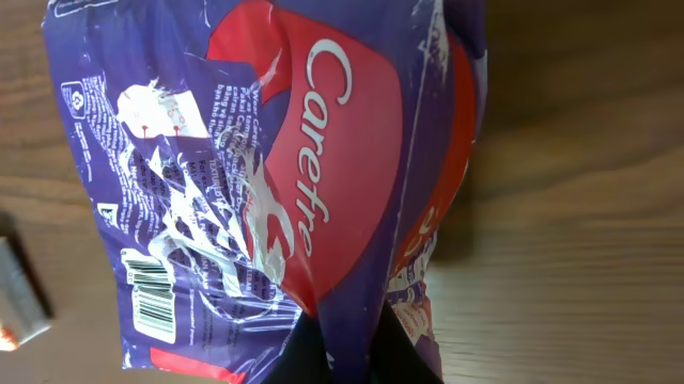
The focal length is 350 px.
- sensor-to-pixel [492, 100] distance: 13cm.
- depth of pixel [594, 96]: 12cm.
- larger camera distance pixel [522, 348] or pixel [641, 243]: Pixel [522, 348].
- pixel [440, 257] camera depth: 16cm.
- viewer distance to pixel [433, 275]: 16cm.
- direct distance pixel [433, 275]–pixel [492, 100]: 8cm.
